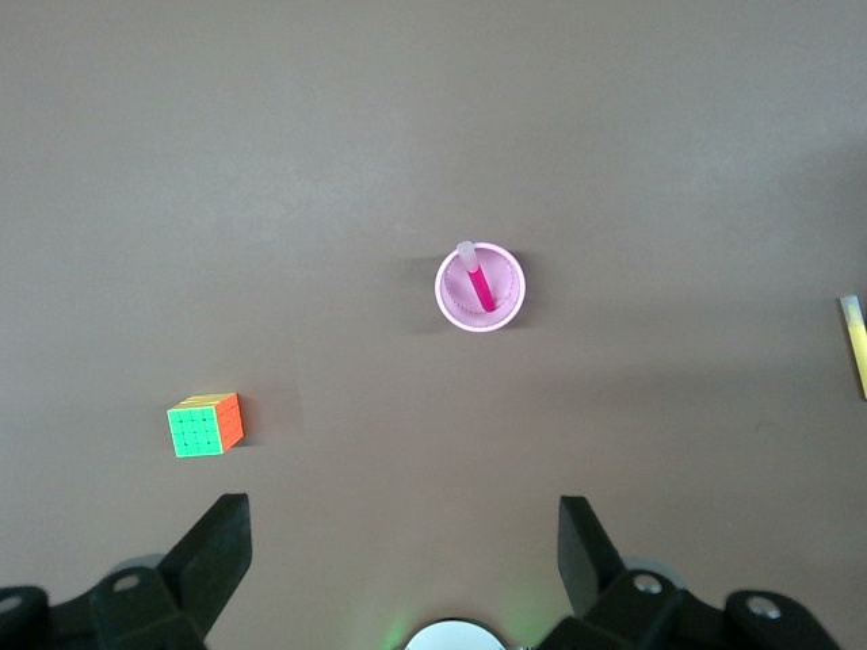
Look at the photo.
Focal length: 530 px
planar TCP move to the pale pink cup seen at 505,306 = 8.5 centimetres right, then 5.2 centimetres up.
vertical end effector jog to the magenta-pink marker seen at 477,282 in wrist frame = 7.9 centimetres up.
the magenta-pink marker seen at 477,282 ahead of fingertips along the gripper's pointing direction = 40.3 centimetres.
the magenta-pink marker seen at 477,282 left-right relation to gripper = Right.
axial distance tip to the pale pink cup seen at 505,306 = 42.3 centimetres.
